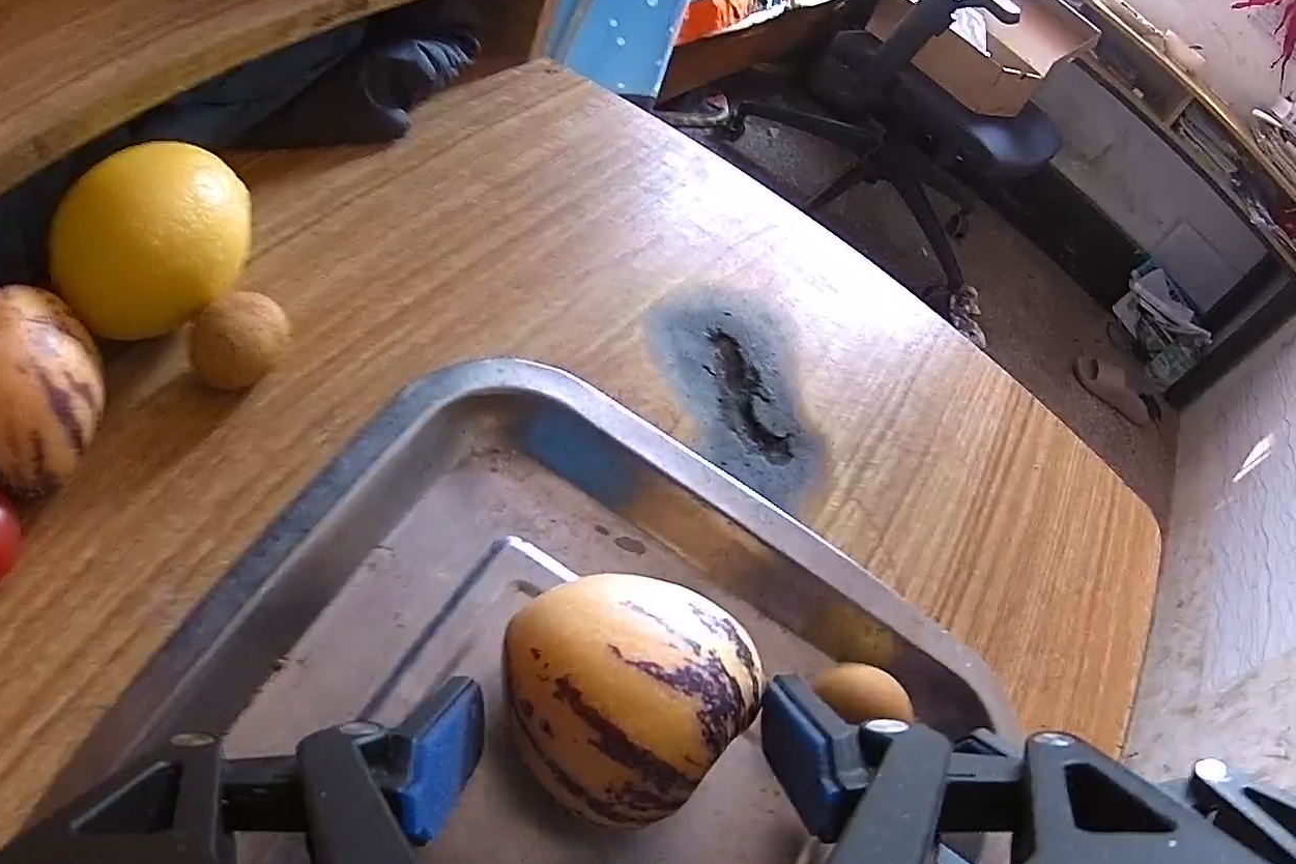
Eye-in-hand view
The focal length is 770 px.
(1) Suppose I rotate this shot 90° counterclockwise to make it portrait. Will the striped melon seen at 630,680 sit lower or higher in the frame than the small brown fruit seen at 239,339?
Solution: Higher.
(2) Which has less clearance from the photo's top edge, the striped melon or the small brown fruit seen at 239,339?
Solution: The small brown fruit.
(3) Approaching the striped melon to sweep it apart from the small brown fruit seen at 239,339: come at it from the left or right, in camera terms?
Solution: Left.
